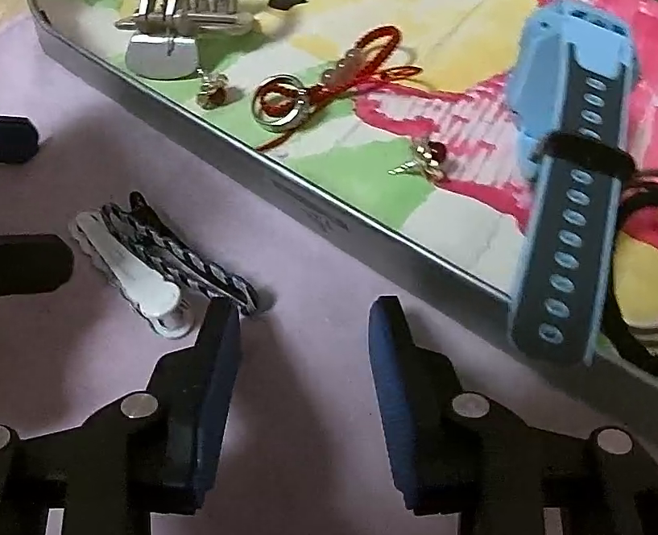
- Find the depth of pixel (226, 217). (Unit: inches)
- 5.9 inches
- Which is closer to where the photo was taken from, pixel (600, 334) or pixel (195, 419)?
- Pixel (195, 419)
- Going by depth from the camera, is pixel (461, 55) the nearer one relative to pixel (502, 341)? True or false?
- False
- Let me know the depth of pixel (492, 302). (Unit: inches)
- 4.0 inches
